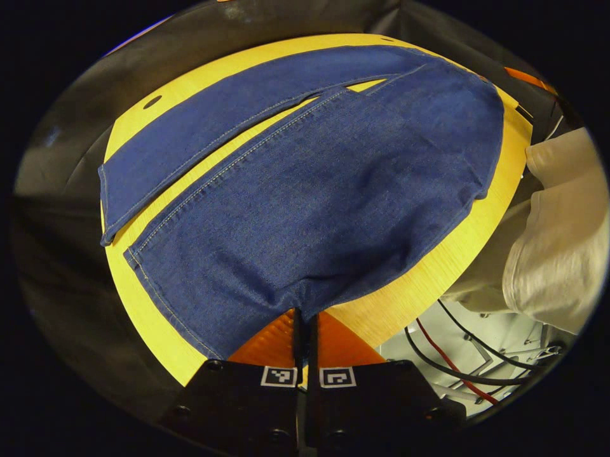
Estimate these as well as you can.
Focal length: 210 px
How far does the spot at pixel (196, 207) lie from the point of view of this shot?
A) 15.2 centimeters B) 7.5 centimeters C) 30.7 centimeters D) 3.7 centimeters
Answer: A)
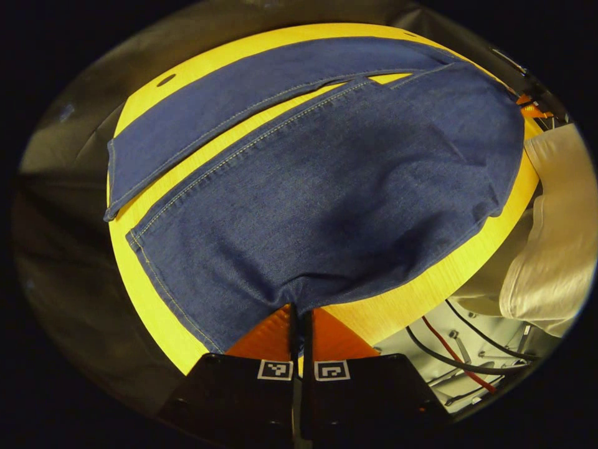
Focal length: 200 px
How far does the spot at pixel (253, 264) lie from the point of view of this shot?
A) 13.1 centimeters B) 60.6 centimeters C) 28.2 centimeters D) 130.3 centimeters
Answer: A)
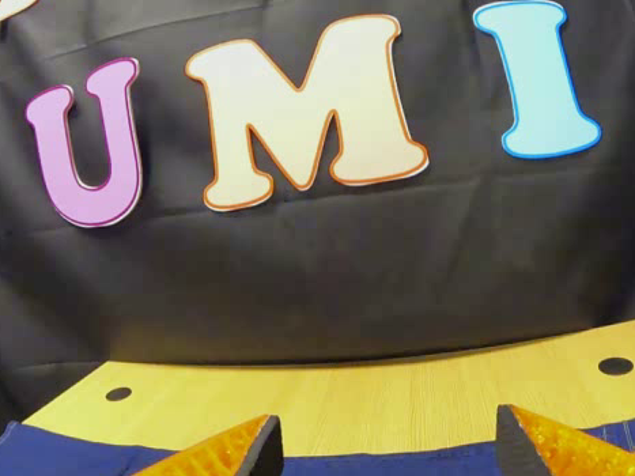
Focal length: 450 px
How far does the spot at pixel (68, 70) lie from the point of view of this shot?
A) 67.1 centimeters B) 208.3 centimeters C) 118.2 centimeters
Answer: A)
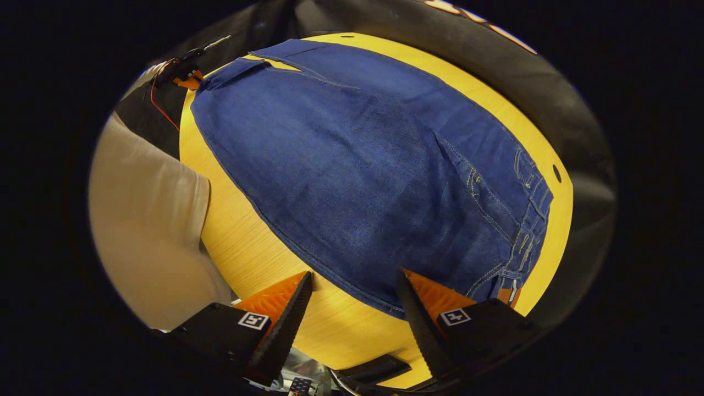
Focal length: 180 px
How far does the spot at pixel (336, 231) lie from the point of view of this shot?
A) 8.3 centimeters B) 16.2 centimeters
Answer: B)
